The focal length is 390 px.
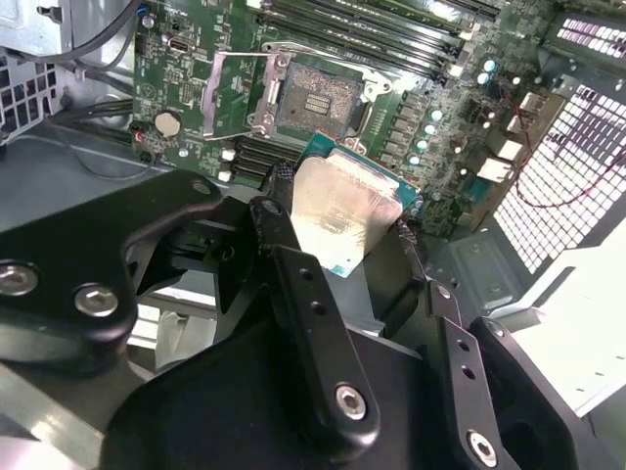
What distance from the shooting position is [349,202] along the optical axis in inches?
5.66

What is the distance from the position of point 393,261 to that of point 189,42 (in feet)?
0.79

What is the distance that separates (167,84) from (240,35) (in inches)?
2.76

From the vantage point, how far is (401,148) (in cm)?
32.8

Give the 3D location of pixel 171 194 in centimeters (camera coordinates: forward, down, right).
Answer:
(9.5, -0.9, -3.4)

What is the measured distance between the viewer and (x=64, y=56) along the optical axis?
0.23 meters

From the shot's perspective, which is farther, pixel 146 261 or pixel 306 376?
pixel 146 261

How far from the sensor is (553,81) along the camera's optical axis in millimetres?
278

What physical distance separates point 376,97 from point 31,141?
284mm

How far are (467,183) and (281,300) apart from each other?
30.9 cm

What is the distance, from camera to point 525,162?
0.29m

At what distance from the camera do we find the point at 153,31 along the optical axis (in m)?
0.28

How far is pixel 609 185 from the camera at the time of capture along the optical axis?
21.8 cm

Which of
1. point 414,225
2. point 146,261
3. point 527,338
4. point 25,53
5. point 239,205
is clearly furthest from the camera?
point 414,225

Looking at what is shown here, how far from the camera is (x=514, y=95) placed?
29.7cm

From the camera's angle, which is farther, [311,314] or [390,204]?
[390,204]

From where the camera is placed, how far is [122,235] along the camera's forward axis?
0.247 feet

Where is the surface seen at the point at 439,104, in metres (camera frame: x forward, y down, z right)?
(0.306, -0.102, 0.102)

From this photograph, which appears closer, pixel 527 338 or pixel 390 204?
pixel 390 204

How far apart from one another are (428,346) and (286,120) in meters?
0.25

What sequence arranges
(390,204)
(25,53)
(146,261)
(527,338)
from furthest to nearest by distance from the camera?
1. (527,338)
2. (25,53)
3. (390,204)
4. (146,261)

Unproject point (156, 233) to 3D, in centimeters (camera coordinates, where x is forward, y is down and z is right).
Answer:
(8.5, 0.0, -3.4)

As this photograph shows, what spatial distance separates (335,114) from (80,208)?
10.18 inches
